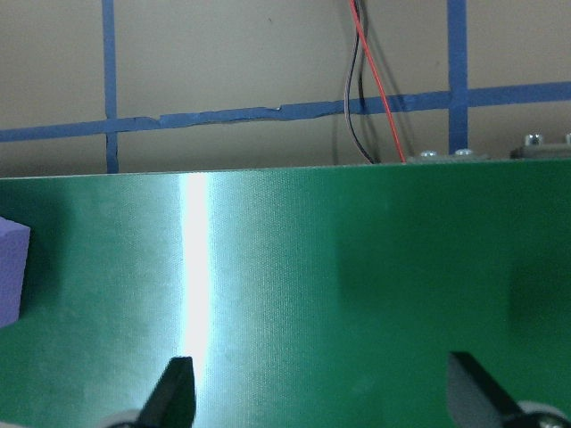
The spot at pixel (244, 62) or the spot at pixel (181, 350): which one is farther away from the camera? spot at pixel (244, 62)
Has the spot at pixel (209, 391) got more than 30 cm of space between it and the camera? no
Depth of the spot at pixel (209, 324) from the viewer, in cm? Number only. 21.2
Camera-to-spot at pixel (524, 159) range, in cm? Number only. 16.4
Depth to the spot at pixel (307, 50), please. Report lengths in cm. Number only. 25.9
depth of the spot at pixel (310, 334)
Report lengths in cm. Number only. 19.6
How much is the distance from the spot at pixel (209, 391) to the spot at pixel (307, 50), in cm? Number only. 20.6
